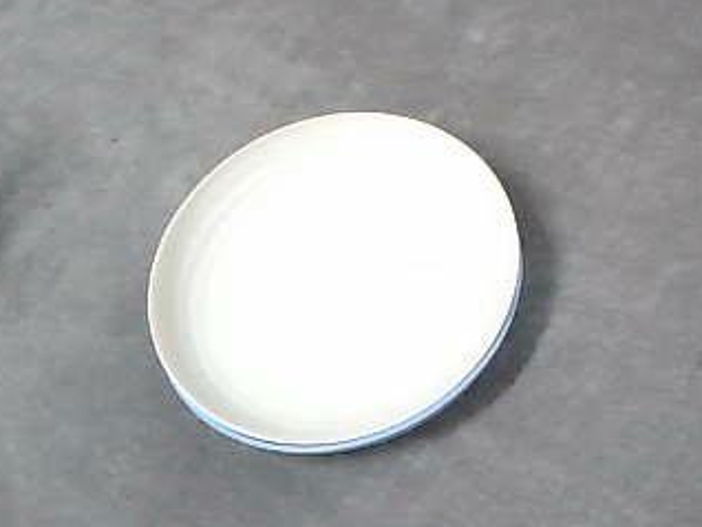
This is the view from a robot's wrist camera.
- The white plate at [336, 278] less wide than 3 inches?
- no
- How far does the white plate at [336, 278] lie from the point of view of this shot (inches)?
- Roughly 21.5 inches.
